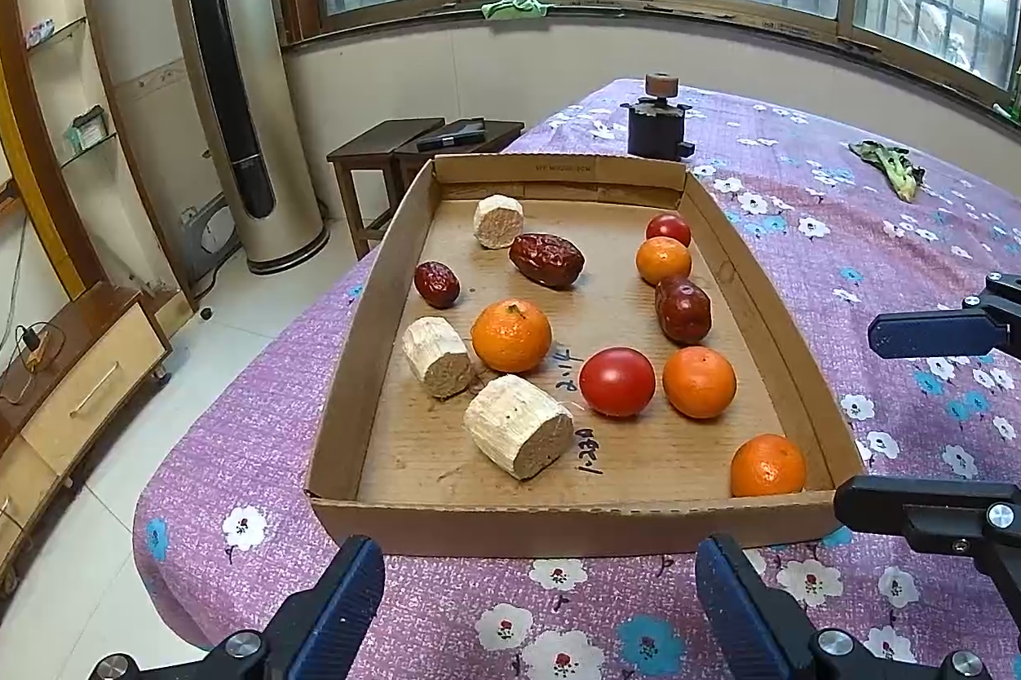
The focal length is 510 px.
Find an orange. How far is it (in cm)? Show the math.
Position in the image: (696, 378)
Endpoints: (667, 361), (730, 403)
Size in pixels = sqrt((730 - 667)^2 + (403 - 361)^2) = 76 px
Actual size ≈ 3.4 cm
Distance = focal length * actual size / size in pixels = 510 * 3.4 / 76 = 22.8 cm
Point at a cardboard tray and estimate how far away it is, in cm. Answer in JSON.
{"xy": [398, 470], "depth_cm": 20.2}
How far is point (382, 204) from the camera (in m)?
1.77
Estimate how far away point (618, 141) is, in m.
0.49
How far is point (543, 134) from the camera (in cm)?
49.3
